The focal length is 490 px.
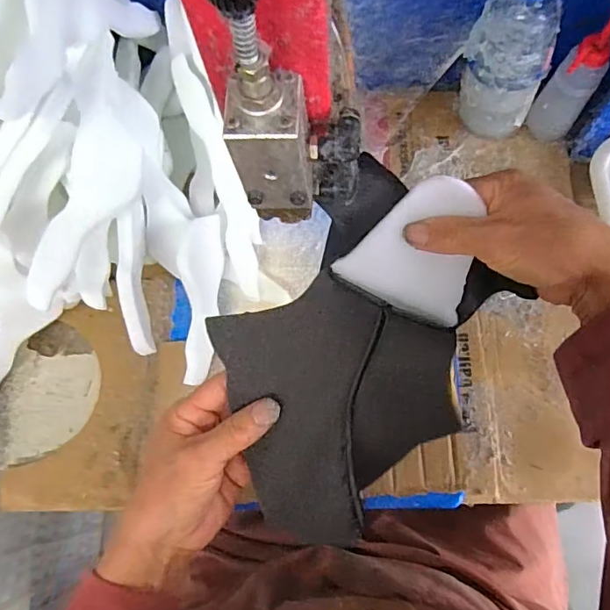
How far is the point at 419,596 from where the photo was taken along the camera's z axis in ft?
1.303

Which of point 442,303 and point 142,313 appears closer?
point 442,303

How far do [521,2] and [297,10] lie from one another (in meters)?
0.351

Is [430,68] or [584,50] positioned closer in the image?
[584,50]

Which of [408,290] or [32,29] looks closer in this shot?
[408,290]

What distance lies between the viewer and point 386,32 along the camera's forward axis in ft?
1.829

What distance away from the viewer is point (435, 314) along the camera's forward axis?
34.7 cm

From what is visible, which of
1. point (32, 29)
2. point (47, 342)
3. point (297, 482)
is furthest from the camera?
point (47, 342)

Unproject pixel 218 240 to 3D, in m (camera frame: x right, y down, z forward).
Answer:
(-0.087, -0.065, 0.514)

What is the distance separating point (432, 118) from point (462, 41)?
89 millimetres

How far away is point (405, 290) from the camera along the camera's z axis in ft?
1.121

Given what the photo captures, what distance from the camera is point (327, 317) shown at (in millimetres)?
333

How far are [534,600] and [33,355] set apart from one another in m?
0.571

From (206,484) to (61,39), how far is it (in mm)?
357

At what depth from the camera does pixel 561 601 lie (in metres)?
0.470

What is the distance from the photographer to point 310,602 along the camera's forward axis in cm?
41.9

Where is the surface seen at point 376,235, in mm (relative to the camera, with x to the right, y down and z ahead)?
(49, -47, 334)

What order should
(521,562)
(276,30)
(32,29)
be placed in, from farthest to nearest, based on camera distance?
(521,562) → (32,29) → (276,30)

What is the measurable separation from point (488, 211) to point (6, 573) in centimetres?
72.8

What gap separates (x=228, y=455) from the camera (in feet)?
1.052

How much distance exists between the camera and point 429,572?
42.6 centimetres

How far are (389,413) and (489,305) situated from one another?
234 millimetres

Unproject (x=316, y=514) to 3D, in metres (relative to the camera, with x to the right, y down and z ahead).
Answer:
(0.008, 0.137, 0.311)
